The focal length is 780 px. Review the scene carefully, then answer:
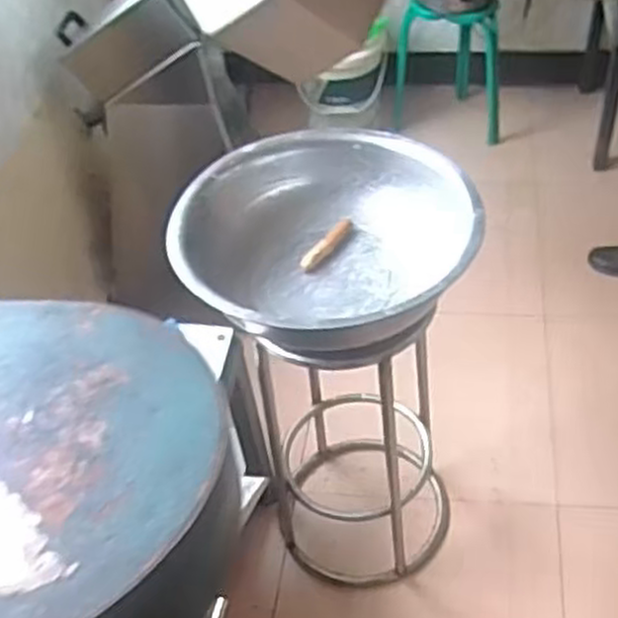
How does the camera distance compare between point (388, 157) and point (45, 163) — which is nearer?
point (388, 157)

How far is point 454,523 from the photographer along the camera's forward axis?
1625mm

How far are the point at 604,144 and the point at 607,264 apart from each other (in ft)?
1.58

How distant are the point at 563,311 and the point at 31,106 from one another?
139.2 centimetres

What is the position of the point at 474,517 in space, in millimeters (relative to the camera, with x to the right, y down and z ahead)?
(356, 450, 1632)

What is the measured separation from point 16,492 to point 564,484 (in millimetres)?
1439

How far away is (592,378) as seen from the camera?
6.570 feet

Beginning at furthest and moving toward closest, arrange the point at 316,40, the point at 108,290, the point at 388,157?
the point at 108,290 → the point at 316,40 → the point at 388,157

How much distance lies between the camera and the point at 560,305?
6.987ft

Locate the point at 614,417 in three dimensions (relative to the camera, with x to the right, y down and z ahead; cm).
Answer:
(76.3, 27.1, 187.9)

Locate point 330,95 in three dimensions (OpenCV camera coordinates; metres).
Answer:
(0.074, -0.660, 2.514)

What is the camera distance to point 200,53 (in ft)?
5.49

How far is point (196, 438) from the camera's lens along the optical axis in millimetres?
471

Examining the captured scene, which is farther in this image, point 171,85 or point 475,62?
point 475,62

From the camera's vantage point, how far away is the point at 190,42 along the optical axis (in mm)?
1684

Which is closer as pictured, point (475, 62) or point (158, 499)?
point (158, 499)

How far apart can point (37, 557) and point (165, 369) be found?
0.14 m

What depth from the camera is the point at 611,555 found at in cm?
152.9

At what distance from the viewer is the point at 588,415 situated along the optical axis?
1889 millimetres

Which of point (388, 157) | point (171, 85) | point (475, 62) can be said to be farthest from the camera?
point (475, 62)

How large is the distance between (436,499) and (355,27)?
3.199ft

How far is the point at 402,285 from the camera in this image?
1169 millimetres

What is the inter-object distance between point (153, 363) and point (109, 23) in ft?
4.35
